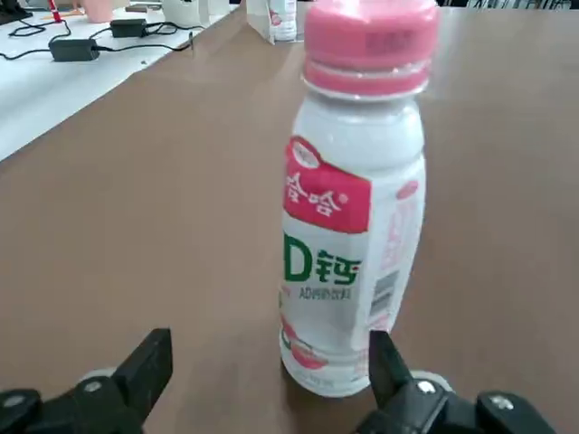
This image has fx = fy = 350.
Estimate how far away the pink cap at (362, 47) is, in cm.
10.3
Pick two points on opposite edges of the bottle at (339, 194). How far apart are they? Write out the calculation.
Real size ~ 5.3 cm
Edges: (284, 190), (423, 201)
Size in the image = sqrt((423 - 284)**2 + (201 - 190)**2) = 139 px
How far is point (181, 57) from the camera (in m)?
0.73
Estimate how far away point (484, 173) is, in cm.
39.4
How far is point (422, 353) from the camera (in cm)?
23.3
